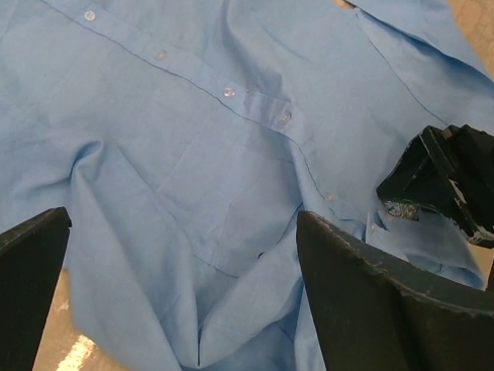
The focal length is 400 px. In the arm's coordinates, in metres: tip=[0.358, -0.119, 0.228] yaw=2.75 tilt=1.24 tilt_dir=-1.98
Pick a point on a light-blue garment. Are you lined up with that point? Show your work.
Light-blue garment: pixel (129, 70)
Going straight down, the gripper lands at: (174, 273)
Offset right in the image ~ -0.052 m
Offset up in the image ~ 0.201 m
Image right, in the arm's axes = (cos(yaw), sin(yaw)) = (cos(2.75), sin(2.75)) = (-0.924, 0.382)
Image up, in the arm's axes = (-sin(yaw), cos(yaw)) = (-0.382, -0.924)
Move = offset right * image right + offset up * image up = -0.052 * (-0.924, 0.382) + 0.201 * (-0.382, -0.924) = (-0.029, -0.206) m
Goal = tip + move = (0.358, -0.119) + (-0.029, -0.206) = (0.329, -0.325) m
Distance to move = sqrt((-0.029)**2 + (-0.206)**2) = 0.208 m
Lined up (within 0.02 m)? 0.208 >= 0.02, so no
